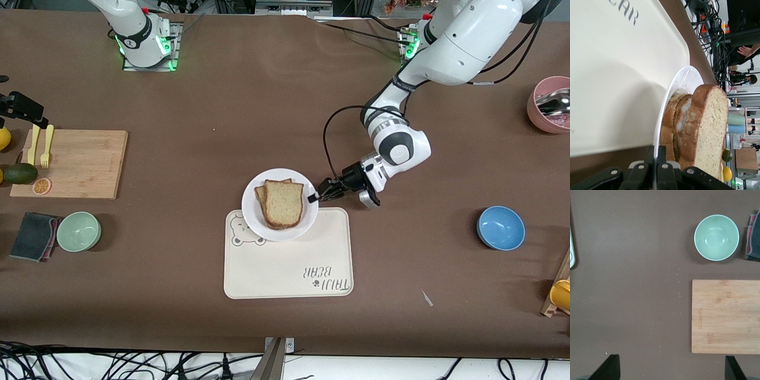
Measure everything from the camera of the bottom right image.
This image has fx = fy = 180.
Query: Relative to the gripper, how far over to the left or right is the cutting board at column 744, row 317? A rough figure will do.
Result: Close to 20 centimeters right.
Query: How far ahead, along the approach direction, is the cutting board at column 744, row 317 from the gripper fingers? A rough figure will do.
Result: Around 38 centimeters to go.
